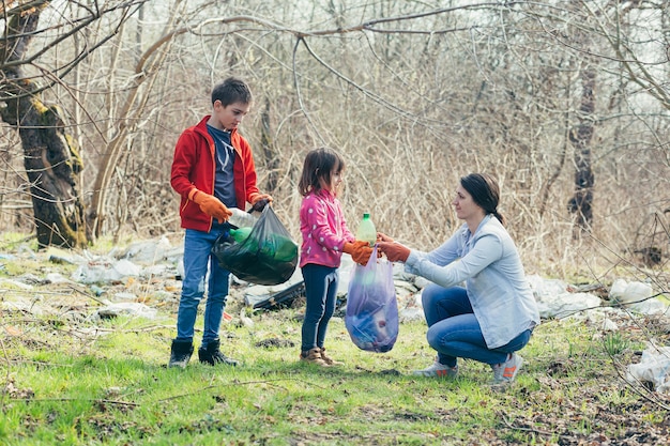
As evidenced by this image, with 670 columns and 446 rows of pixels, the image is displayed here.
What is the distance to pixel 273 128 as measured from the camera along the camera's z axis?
551 inches

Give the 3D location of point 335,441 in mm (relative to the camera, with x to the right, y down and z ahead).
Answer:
(2, 1014, 3602)

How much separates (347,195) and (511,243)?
6139 mm

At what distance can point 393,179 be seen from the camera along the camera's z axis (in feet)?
35.3

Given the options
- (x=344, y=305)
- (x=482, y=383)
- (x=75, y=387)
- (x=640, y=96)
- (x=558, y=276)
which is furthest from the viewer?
(x=640, y=96)

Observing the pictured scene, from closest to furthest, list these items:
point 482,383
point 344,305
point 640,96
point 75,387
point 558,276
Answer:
point 75,387 < point 482,383 < point 344,305 < point 558,276 < point 640,96

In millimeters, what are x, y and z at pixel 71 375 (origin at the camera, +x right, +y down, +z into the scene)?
(-1508, 875, 4430)

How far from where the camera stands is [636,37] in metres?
12.0

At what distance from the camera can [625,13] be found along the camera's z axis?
1038 centimetres

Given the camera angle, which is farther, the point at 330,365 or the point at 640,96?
the point at 640,96

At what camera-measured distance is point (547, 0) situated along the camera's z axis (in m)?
11.1

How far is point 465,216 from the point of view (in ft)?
16.3

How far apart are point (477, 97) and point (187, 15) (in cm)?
543

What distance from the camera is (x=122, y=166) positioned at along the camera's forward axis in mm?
13633

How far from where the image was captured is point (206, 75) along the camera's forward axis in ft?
42.3

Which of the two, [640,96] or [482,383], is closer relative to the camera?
[482,383]

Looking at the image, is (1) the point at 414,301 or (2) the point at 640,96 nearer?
(1) the point at 414,301

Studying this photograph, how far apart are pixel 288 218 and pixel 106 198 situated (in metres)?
3.58

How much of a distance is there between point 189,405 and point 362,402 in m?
0.95

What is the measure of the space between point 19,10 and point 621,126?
13.4 meters

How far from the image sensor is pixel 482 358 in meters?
4.85

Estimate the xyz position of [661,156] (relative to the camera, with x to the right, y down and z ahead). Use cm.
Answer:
(412, -84, 976)

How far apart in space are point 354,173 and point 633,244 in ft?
14.4
